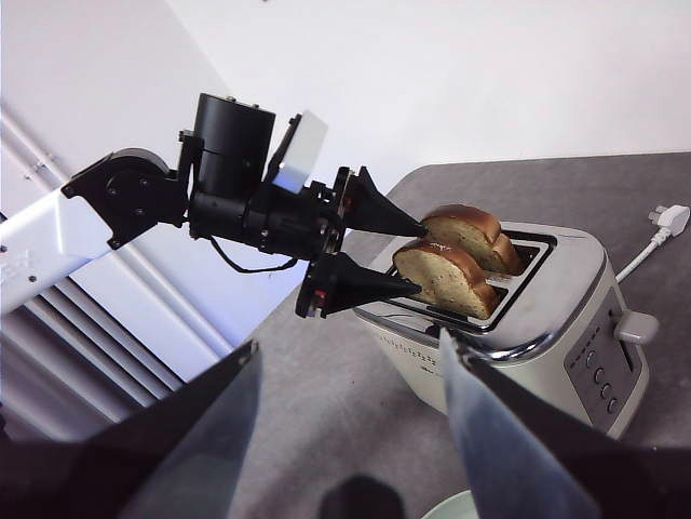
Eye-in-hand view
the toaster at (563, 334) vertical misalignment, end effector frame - 4.5 inches down
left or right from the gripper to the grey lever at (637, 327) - right
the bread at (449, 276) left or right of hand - right
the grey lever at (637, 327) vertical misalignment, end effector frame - 4.8 inches down
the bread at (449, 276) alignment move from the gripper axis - 3.4 inches right / 4.0 inches down
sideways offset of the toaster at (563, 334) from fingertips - 6.2 inches right
